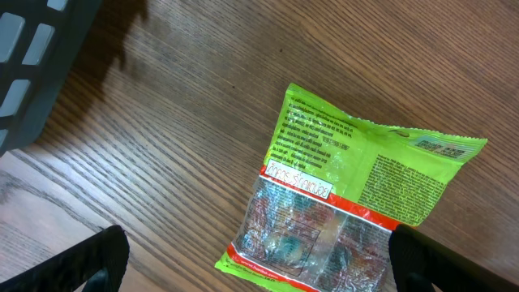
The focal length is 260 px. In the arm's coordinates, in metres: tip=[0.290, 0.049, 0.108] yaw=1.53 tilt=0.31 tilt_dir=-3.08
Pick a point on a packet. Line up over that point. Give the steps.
Packet: pixel (355, 173)
Going straight down, the gripper lands at: (264, 171)
Gap right in the image ≈ 0.065 m
Gap up in the image ≈ 0.002 m
Image right, in the arm's axes = (cos(yaw), sin(yaw)) = (cos(1.53), sin(1.53)) = (0.041, 0.999)
Image up, in the arm's axes = (-sin(yaw), cos(yaw)) = (-0.999, 0.041)
Move = gap right · image right + gap up · image up = 0.065 · (0.041, 0.999) + 0.002 · (-0.999, 0.041) = (0.001, 0.065) m
Goal = tip + move = (0.290, 0.049) + (0.001, 0.065) = (0.291, 0.114) m
Length of the move = √(0.001² + 0.065²) = 0.065 m
Lined up before moving (within 0.02 m)? 0.065 ≥ 0.02, so no
